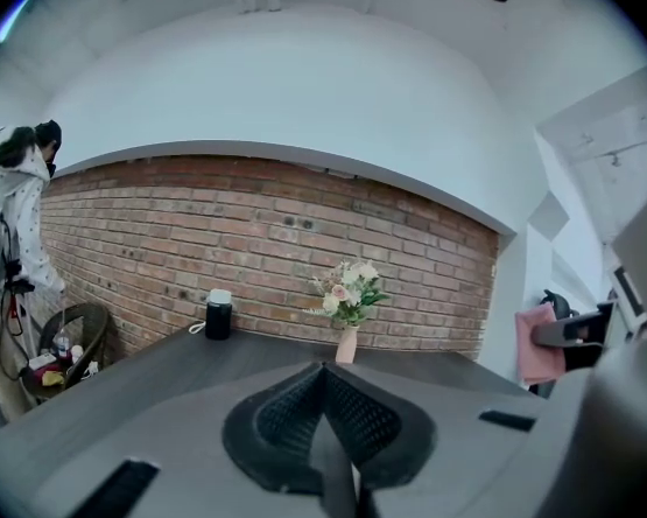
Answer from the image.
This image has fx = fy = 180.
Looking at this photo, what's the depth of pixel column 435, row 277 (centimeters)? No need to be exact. 72 centimeters
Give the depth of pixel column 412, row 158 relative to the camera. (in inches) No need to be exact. 23 inches
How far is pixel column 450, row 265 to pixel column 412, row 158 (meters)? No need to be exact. 0.51 meters
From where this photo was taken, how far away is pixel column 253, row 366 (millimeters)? 390 millimeters
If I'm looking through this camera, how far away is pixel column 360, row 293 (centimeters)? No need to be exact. 45 centimeters
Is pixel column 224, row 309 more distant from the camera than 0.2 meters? Yes
